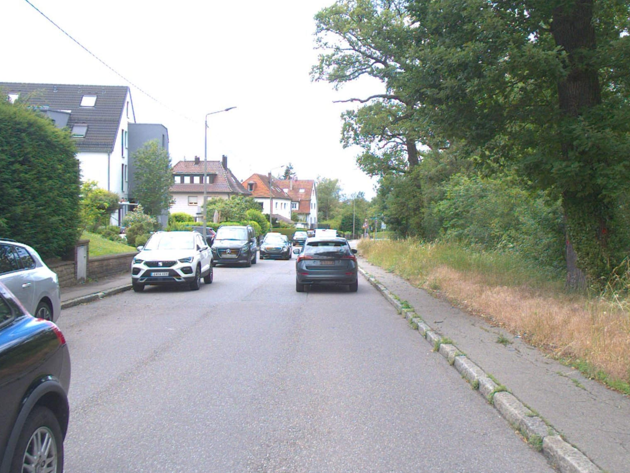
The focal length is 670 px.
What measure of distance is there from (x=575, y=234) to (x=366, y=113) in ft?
109

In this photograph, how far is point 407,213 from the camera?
49275mm

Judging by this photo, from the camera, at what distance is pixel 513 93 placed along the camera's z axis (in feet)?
52.9

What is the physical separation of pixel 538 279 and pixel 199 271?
9.18 m

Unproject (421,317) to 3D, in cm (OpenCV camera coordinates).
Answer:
(198, 142, 1239)

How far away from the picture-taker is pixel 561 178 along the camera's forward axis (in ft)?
41.9

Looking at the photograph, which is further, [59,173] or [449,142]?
[59,173]

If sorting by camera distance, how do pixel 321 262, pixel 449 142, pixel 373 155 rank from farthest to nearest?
pixel 373 155 → pixel 321 262 → pixel 449 142

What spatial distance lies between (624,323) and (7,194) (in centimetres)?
1256

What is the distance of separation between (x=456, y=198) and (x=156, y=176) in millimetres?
33809

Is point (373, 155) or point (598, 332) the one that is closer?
point (598, 332)

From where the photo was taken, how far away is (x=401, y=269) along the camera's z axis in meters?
25.2

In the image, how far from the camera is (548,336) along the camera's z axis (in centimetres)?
914

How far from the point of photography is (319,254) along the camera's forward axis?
1752 centimetres

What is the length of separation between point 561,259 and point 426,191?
25.3 m

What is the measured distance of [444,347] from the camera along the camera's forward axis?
30.2 feet

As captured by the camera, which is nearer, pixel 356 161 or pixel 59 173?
pixel 59 173

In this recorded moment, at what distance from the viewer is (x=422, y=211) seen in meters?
47.7

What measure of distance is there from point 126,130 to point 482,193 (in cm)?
3808

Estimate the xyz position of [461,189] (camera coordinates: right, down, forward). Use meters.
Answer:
(7.61, -2.33, 34.60)

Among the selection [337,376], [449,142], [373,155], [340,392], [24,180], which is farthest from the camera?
[373,155]

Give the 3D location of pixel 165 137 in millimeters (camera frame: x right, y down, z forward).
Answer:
(-14046, -8838, 63851)

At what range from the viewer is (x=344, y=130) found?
48889 mm
